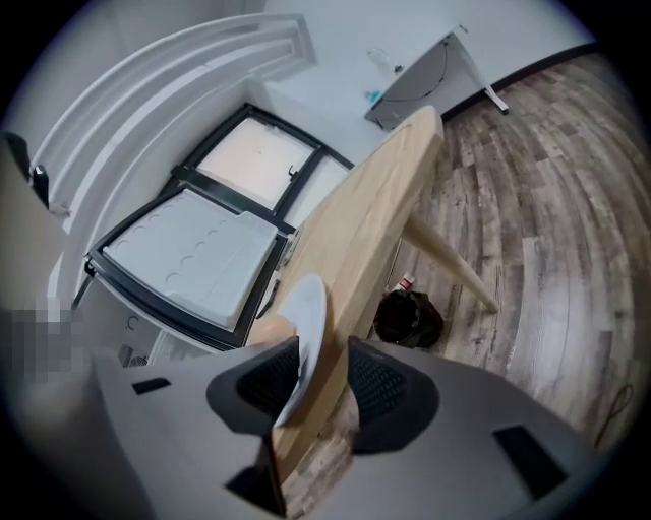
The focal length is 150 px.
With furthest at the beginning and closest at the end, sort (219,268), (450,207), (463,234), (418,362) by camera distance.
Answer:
(450,207)
(463,234)
(219,268)
(418,362)

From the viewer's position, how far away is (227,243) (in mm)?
406

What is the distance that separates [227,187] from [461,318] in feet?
5.24

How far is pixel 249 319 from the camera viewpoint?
1.034ft

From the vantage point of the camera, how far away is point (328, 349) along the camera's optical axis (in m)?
0.11

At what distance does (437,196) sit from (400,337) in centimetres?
105.4

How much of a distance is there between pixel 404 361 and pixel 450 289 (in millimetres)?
851

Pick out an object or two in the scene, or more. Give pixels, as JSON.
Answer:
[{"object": "egg plate", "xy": [307, 336]}]

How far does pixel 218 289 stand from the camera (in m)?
0.32

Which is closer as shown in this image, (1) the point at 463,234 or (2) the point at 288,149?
(1) the point at 463,234

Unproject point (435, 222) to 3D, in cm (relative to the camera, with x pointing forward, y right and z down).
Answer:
(90.0, 77.1, -27.7)

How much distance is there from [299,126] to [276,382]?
172.7cm

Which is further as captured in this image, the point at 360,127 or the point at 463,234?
the point at 360,127

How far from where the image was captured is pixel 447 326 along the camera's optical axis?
582mm

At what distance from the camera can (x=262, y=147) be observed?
108.9cm

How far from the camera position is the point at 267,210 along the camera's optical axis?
3.470 feet

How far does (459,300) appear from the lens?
589 mm

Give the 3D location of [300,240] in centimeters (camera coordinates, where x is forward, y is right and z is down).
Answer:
(46.1, -7.0, -7.0)
